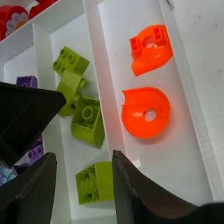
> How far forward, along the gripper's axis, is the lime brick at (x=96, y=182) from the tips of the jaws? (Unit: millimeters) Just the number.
28
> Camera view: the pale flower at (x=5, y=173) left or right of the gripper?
left
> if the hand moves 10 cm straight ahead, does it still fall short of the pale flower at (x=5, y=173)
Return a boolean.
false
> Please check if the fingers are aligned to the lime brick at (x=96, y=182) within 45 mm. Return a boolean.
false
